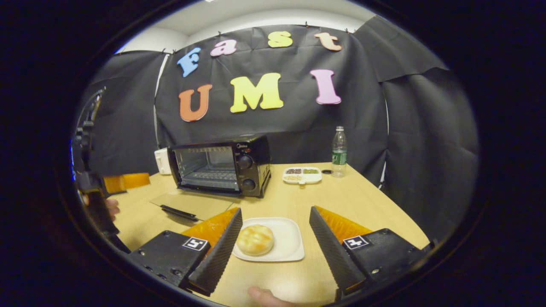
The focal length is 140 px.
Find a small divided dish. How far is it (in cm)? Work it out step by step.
Location: (303, 175)
Edges: (282, 175), (321, 175)
Size in the image = 321 - 282 = 39 px
Actual size: about 15.8 cm
Distance = focal length * actual size / size in the image = 140 * 15.8 / 39 = 56.7 cm
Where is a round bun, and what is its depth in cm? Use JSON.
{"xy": [255, 239], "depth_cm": 19.3}
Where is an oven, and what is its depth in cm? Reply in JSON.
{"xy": [221, 166], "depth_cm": 63.3}
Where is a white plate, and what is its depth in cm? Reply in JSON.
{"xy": [290, 247], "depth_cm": 20.2}
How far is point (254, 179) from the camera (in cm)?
39.4
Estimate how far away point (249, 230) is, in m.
0.215
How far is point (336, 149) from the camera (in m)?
0.490
